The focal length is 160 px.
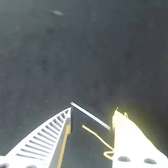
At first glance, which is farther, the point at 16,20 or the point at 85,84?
the point at 16,20

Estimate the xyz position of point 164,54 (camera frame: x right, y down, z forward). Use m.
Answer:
(0.107, -0.040, 0.211)

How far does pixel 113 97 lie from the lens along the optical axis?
0.207m

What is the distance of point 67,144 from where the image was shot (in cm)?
20.3

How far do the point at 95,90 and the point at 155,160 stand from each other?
0.143 metres

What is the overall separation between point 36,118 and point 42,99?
0.028 m

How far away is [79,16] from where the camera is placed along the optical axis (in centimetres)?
26.1

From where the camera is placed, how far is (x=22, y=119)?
0.226 meters

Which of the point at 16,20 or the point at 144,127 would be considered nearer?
the point at 144,127

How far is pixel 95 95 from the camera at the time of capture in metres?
0.214

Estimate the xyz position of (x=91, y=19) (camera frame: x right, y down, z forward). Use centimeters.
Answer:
(1.3, -10.3, 25.4)

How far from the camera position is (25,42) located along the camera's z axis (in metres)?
0.268

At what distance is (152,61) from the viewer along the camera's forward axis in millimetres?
211

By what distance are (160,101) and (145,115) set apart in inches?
1.03

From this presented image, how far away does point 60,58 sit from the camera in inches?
9.55

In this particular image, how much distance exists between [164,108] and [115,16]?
153mm

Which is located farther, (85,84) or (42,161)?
(85,84)
